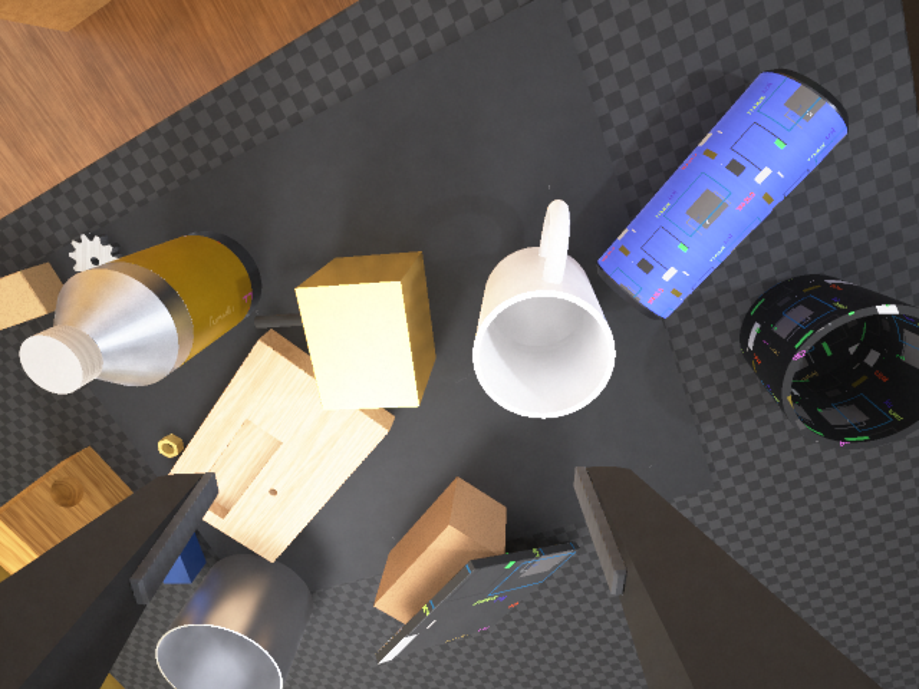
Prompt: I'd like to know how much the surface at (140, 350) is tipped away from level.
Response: 54°

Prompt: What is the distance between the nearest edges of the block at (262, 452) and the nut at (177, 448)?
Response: 0.004 m

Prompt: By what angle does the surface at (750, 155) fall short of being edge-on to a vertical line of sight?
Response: 66°

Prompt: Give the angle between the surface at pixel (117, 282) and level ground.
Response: 54°

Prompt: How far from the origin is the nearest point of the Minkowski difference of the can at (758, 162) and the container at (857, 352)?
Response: 0.049 m

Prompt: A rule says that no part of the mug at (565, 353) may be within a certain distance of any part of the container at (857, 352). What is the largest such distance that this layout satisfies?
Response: 0.096 m

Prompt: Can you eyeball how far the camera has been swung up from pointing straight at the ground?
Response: 24°

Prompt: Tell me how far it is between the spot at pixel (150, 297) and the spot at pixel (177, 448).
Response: 0.204 m

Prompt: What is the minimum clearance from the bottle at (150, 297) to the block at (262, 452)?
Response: 0.017 m

